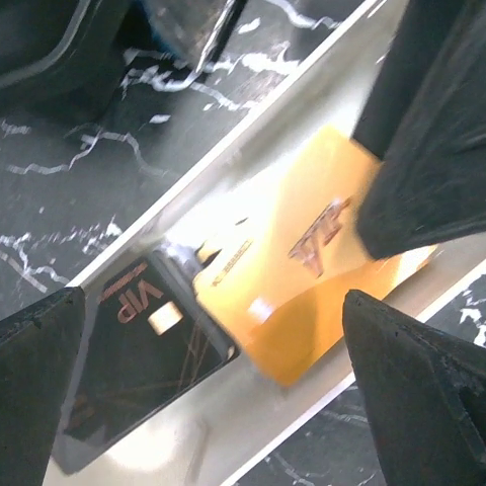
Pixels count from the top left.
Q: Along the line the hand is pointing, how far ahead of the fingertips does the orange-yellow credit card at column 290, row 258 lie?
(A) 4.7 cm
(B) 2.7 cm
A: B
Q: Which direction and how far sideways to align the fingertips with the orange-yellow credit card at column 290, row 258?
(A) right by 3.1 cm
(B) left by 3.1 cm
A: A
